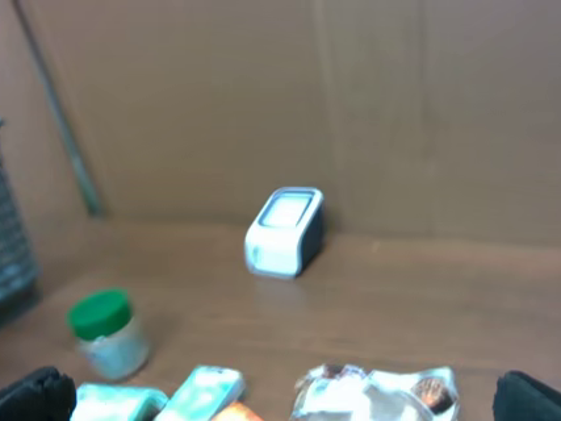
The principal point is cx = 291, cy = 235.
With axes x forward, y right, z up, give the vector in mm that goes from the camera to the jar.
(444, -196, -96)
Along the camera axes (x forward, y right, z up), how far is the green packet from the camera in each direction? Give signed values in mm.
(389, -161, -160)
